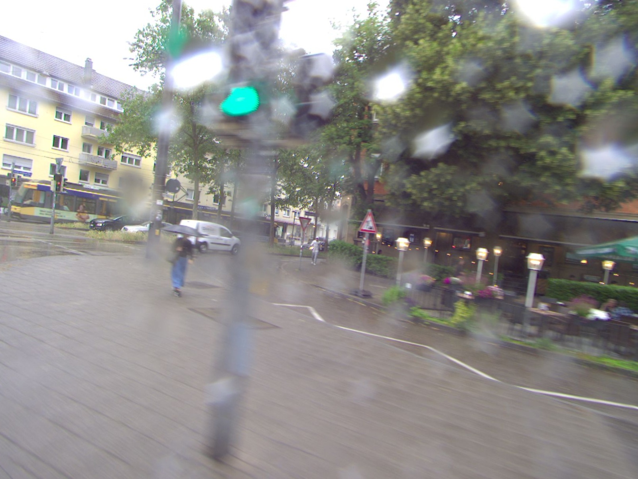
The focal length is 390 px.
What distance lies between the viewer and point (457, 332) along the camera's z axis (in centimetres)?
1053

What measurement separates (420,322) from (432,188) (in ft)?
15.8

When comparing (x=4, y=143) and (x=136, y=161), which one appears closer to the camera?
(x=4, y=143)

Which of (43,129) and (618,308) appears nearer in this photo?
(618,308)

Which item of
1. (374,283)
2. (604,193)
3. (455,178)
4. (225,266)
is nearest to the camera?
(604,193)

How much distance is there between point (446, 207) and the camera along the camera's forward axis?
14146mm

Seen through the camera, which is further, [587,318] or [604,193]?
[604,193]

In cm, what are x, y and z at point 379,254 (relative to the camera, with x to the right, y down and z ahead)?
(343, 81, 2285)

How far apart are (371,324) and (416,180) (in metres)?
6.49

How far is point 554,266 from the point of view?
21.2m

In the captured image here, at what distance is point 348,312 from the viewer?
35.3 feet

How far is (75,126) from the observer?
4014 centimetres

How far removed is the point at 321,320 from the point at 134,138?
22.2 metres

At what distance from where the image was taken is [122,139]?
24.9m

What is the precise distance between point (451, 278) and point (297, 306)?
20.2 feet

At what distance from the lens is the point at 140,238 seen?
2406cm

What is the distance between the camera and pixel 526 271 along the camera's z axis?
850 inches

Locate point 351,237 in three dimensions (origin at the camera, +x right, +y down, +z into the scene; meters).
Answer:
(2.03, -0.08, 25.24)

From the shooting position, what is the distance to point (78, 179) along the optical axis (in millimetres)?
40821

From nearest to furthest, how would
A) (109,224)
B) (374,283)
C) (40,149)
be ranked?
1. (374,283)
2. (109,224)
3. (40,149)

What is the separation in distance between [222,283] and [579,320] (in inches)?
369

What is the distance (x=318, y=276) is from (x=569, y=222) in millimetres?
12912

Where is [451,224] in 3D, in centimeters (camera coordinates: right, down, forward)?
(694, -77, 2113)
